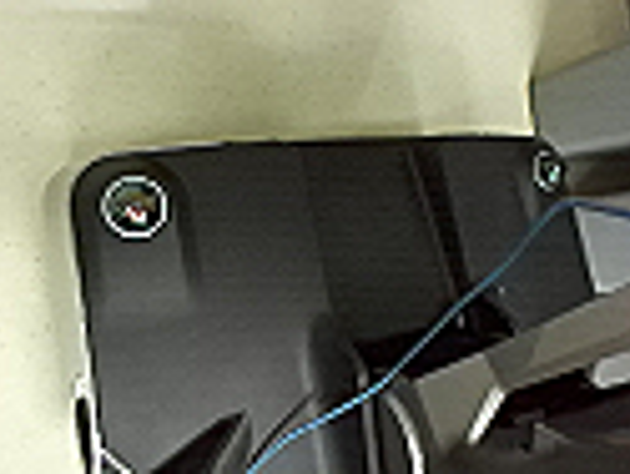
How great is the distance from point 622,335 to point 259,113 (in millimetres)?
624

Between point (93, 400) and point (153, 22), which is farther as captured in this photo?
point (153, 22)

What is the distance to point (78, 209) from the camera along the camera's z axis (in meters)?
0.38

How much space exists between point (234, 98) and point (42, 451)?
1.889 ft

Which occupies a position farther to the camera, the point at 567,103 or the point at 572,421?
the point at 567,103

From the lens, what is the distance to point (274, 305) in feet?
1.44

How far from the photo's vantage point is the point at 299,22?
2.668 ft

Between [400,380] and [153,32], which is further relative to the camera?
[153,32]

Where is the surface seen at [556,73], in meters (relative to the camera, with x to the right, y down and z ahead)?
(0.537, -0.364, 1.017)

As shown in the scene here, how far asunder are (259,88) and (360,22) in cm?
25.9

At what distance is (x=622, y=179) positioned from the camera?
1.20m

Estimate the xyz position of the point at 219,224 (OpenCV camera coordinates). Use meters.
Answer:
(-0.091, -0.012, 0.433)

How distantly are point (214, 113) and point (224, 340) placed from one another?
436 mm

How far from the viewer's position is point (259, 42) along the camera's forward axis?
77.5 centimetres

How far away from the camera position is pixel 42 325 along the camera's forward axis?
23.85 inches

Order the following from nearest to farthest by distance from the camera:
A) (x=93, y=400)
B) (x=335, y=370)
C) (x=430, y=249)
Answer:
(x=93, y=400)
(x=335, y=370)
(x=430, y=249)

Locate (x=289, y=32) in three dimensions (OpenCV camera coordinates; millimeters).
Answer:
(-44, -359, 804)

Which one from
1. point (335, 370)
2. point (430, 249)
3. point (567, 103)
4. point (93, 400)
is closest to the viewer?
point (93, 400)

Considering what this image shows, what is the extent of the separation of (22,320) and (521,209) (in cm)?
67.6

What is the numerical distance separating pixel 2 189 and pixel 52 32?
0.755 feet

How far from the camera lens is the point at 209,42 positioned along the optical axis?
0.74m

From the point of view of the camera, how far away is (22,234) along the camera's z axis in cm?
60.5

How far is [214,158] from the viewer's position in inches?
17.28
